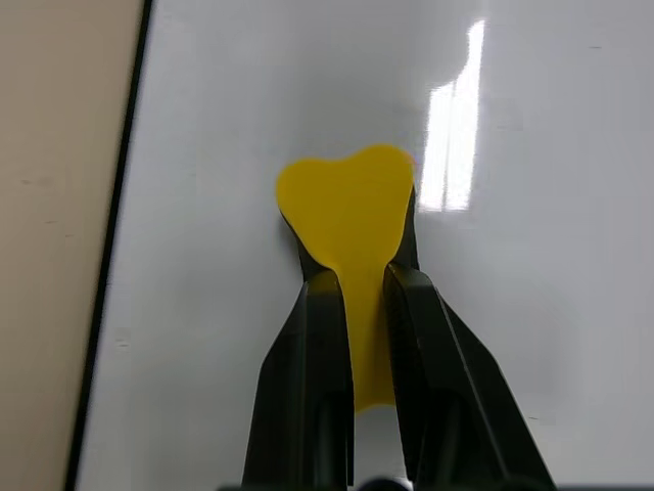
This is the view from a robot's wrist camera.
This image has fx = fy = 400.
What's the distance from my viewpoint to the spot at pixel x=549, y=110?
(A) 4.8in
(B) 2.3in
=> A
Looking at this photo, what's the depth of the yellow eraser at pixel x=346, y=220?
(A) 1.9in
(B) 3.9in
(C) 7.9in
(D) 1.0in
=> B
What distance is the spot at pixel x=401, y=85 from the camera at?
(A) 2.7in
(B) 4.9in
=> B
How far is the yellow eraser at pixel x=346, y=220 away from the spot at pixel x=98, y=120?
(A) 6.8in
(B) 3.6in
=> B
Estimate how far from the lens the spot at pixel x=121, y=43 is.
(A) 1.8in
(B) 5.2in
(C) 1.0in
(D) 3.0in
=> B
